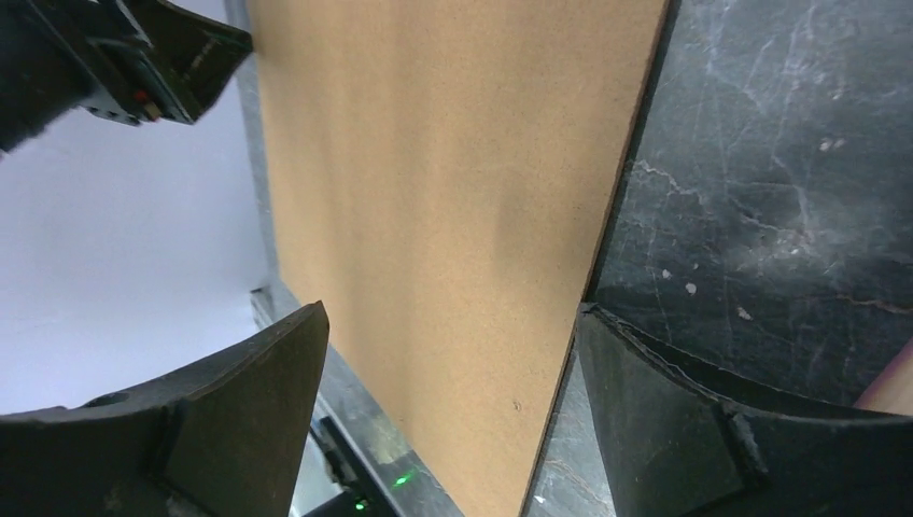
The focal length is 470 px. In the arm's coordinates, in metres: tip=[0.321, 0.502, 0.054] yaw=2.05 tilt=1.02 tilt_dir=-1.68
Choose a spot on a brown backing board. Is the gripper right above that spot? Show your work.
Brown backing board: at (451, 107)
Spot straight below the gripper: (531, 282)
Error right in the picture ≈ -0.044 m
Error up in the picture ≈ 0.059 m
Picture right, in the arm's axes = (cos(yaw), sin(yaw)) = (cos(2.05), sin(2.05)) = (-0.461, 0.887)
Picture up, in the arm's axes = (-sin(yaw), cos(yaw)) = (-0.887, -0.461)
Move = error right × picture right + error up × picture up = -0.044 × (-0.461, 0.887) + 0.059 × (-0.887, -0.461) = (-0.032, -0.066) m
Goal = tip + move = (0.321, 0.502) + (-0.032, -0.066) = (0.289, 0.436) m
Distance to move = √((-0.032)² + (-0.066)²) = 0.073 m
Lined up (within 0.02 m)? 0.073 ≥ 0.02, so no
